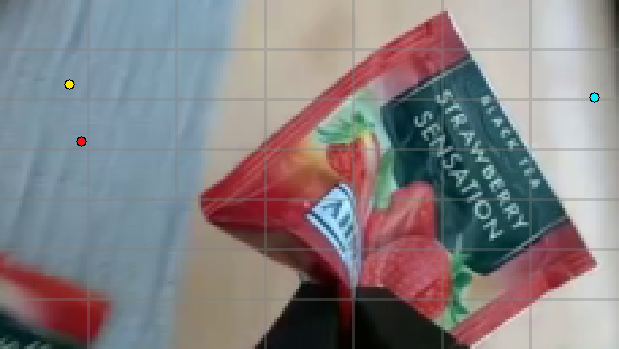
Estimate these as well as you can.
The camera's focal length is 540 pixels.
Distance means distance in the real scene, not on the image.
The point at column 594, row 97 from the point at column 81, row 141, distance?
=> Roughly 250 mm in a straight line.
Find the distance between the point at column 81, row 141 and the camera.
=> It's 142 mm away.
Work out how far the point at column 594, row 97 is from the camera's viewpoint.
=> Somewhere near 281 mm.
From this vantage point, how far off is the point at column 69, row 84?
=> Its depth is about 145 mm.
